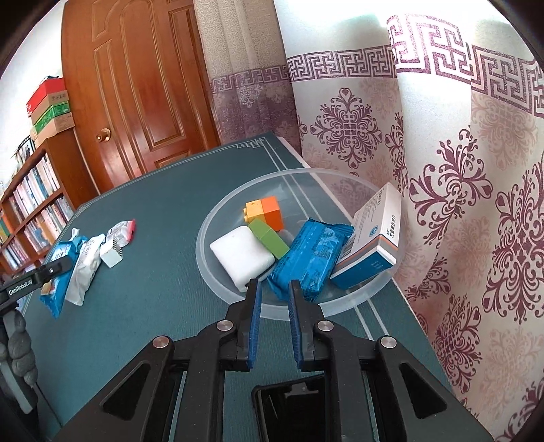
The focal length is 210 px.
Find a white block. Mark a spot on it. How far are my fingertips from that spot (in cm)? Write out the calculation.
Where the fingertips would meet: at (274, 288), depth ≈ 12.9 cm
White block: at (240, 254), depth ≈ 19.6 cm
Ahead = object depth - fingertip depth = 19.6 - 12.9 = 6.7 cm
Right of the fingertips ≈ -3.2 cm
Down from the fingertips ≈ -1.4 cm
Total distance = √(ahead² + right² + down²) = √(6.7² + (-3.2)² + (-1.4)²) = 7.6 cm
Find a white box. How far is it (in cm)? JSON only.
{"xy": [371, 251], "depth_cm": 14.0}
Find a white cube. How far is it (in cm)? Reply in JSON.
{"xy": [110, 252], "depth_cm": 25.2}
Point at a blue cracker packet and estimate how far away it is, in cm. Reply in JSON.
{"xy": [310, 258], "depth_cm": 18.2}
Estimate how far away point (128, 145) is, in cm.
77.4
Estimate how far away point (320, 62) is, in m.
0.249
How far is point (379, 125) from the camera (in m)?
0.256
